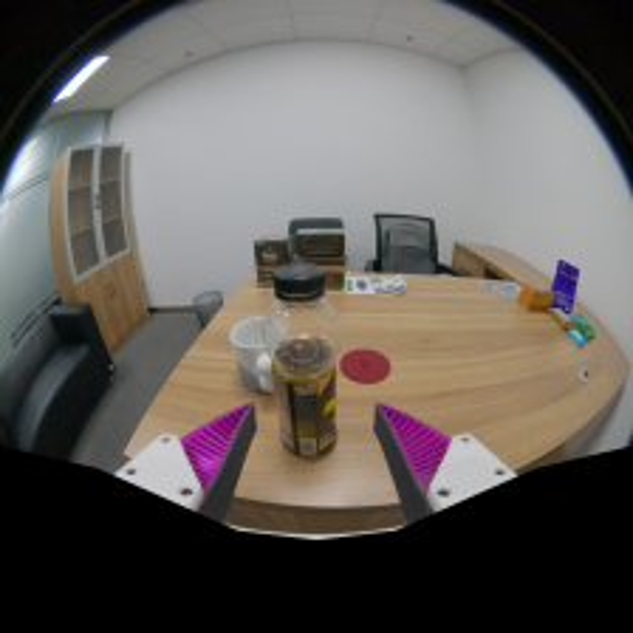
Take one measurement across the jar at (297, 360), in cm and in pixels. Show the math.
Actual span ~ 5.3 cm
Endpoints: (272, 360), (334, 360)
Span in the image = 334 - 272 = 62 px
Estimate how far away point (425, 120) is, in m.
1.310
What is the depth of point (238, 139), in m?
1.482
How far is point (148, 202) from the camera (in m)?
1.699
